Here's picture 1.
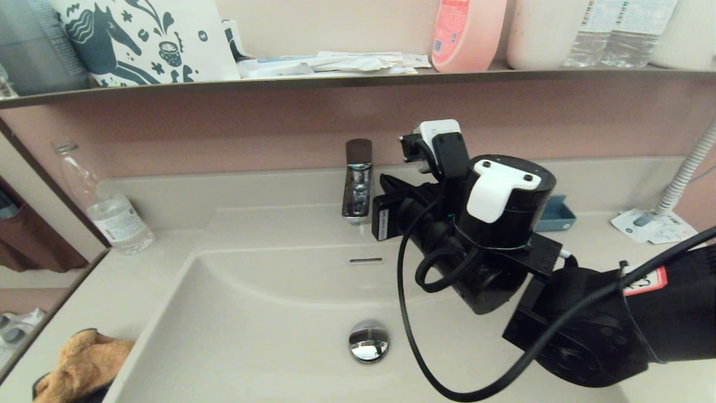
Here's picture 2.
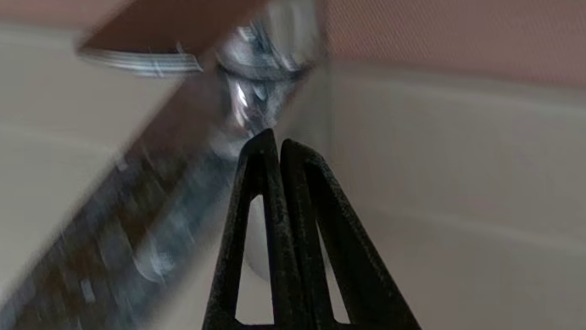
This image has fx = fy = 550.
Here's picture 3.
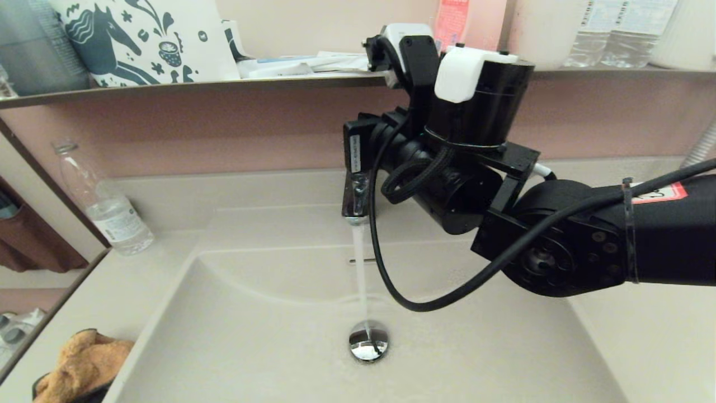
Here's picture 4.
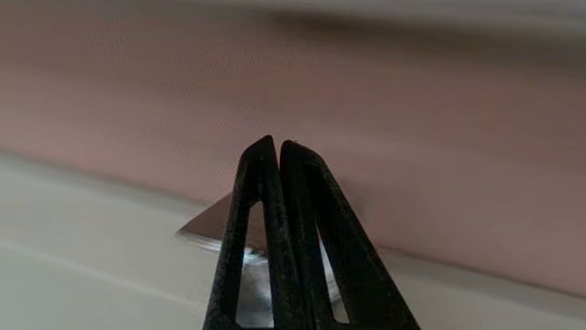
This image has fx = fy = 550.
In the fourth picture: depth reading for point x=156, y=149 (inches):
11.1
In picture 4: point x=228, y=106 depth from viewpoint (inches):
9.9
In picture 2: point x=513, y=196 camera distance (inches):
10.5
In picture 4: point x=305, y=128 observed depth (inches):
9.7
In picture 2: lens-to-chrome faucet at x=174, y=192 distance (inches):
5.5
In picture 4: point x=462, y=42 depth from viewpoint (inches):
8.0
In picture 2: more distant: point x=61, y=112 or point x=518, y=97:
point x=61, y=112
